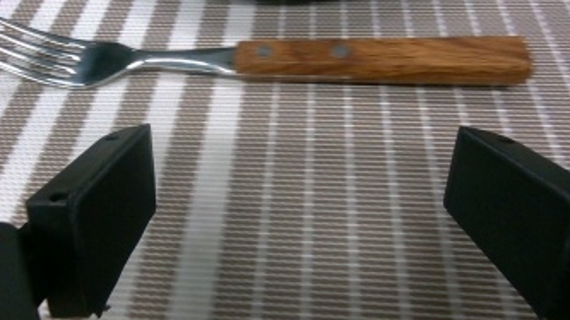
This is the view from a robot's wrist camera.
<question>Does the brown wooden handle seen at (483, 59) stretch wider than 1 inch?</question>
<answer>No</answer>
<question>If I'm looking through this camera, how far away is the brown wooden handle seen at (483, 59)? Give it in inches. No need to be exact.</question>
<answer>Roughly 5 inches</answer>
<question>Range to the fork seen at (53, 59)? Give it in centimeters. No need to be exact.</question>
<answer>Roughly 15 centimeters</answer>
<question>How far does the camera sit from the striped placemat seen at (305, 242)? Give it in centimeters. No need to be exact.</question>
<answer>Roughly 11 centimeters</answer>
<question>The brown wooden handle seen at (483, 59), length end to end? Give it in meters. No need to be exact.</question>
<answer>Roughly 0.10 meters</answer>
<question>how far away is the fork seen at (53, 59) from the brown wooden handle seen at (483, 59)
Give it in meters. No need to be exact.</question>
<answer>Roughly 0.16 meters</answer>
